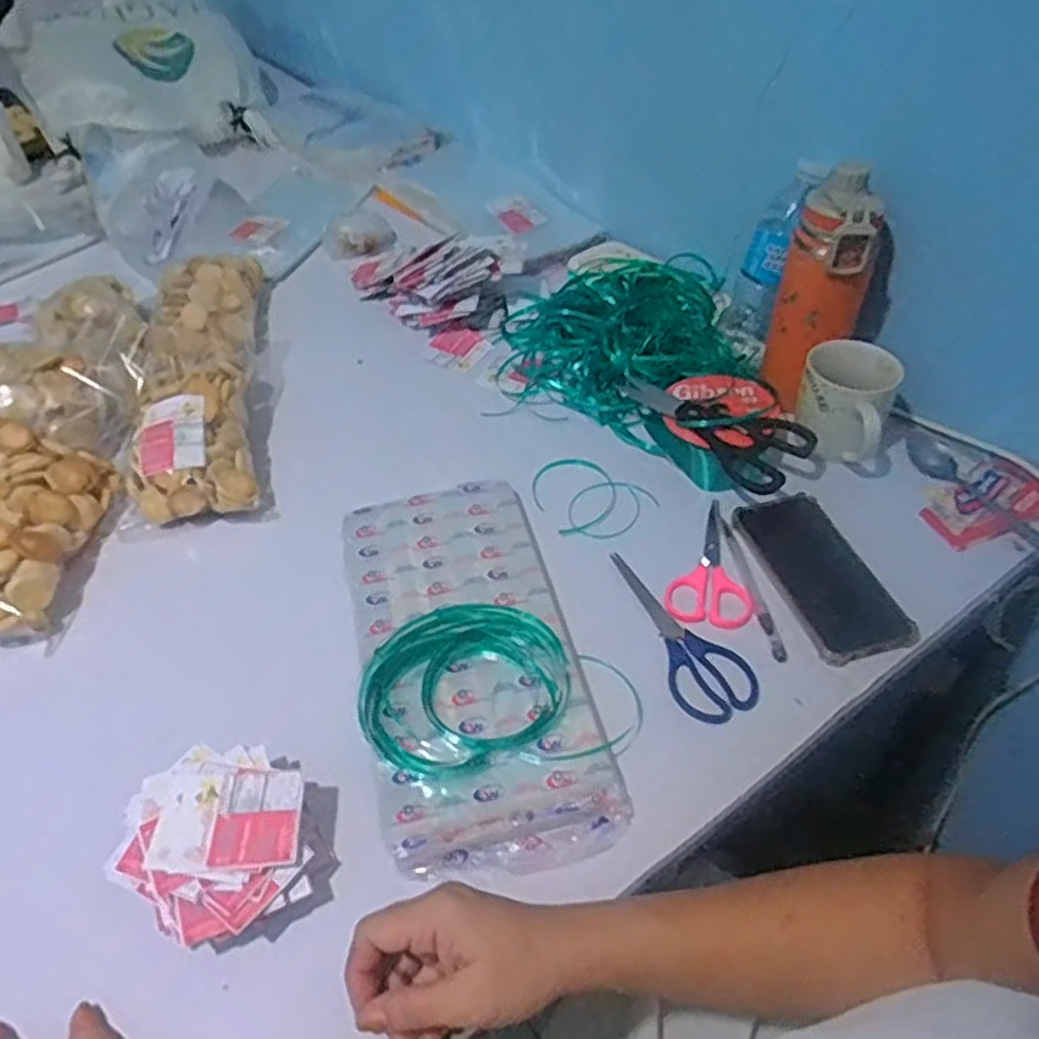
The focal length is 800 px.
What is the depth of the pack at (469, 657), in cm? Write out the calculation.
Edges: (431, 494), (517, 875)
Real size parallel to the image plane ~ 30.2 cm
Apparent size = sqrt((517 - 431)**2 + (875 - 494)**2) = 391 px
Depth = focal length * real size / apparent size = 800 * 30.2 / 391 = 61.8 cm
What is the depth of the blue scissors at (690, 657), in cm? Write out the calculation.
Edges: (610, 558), (758, 681)
Real size parallel to the image plane ~ 15.2 cm
Apparent size = sqrt((758 - 610)**2 + (681 - 558)**2) = 192 px
Depth = focal length * real size / apparent size = 800 * 15.2 / 192 = 63.3 cm
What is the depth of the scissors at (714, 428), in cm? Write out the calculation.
Edges: (623, 394), (816, 442)
Real size parallel to the image plane ~ 18.7 cm
Apparent size = sqrt((816 - 623)**2 + (442 - 394)**2) = 199 px
Depth = focal length * real size / apparent size = 800 * 18.7 / 199 = 75.2 cm
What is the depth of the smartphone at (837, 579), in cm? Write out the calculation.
Edges: (757, 502), (879, 654)
Real size parallel to the image plane ~ 15.8 cm
Apparent size = sqrt((879 - 757)**2 + (654 - 502)**2) = 195 px
Depth = focal length * real size / apparent size = 800 * 15.8 / 195 = 64.8 cm
